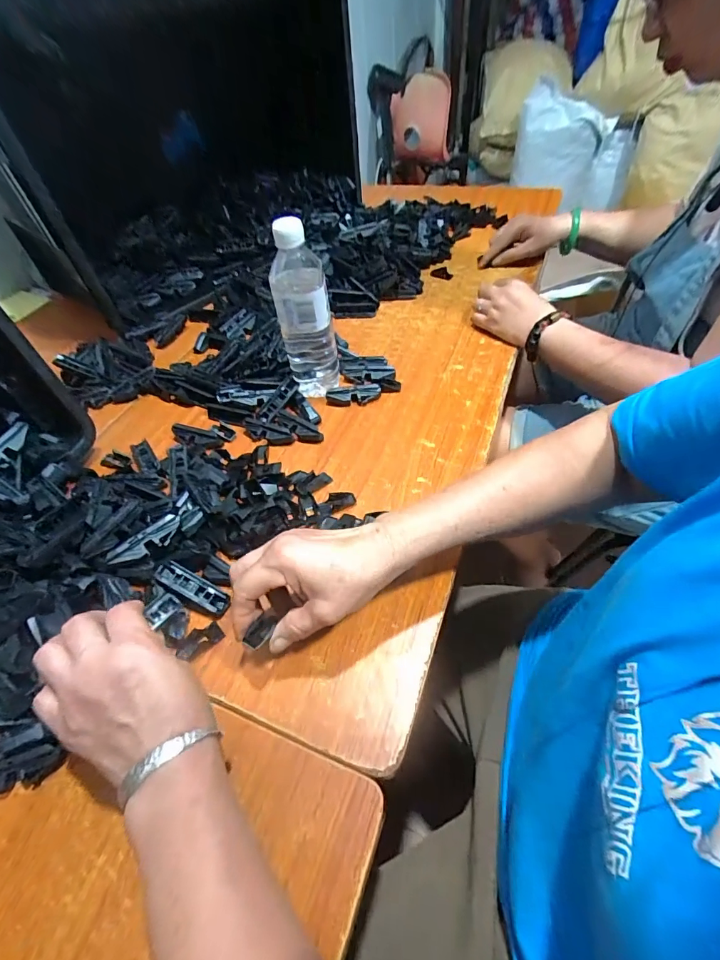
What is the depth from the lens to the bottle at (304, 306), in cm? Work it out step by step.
Edges: (284, 216), (318, 397)
True size across the view ≈ 22.5 cm
Apparent size = √((318 - 284)² + (397 - 216)²) = 184 px
Focal length ≈ 420 px
Depth = focal length · true size / apparent size = 420 · 22.5 / 184 = 51.4 cm
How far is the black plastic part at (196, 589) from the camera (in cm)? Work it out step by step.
Edges: (157, 567), (227, 609)
True size across the view ≈ 7.7 cm
Apparent size = √((227 - 157)² + (609 - 567)²) = 82 px
Depth = focal length · true size / apparent size = 420 · 7.7 / 82 = 39.4 cm
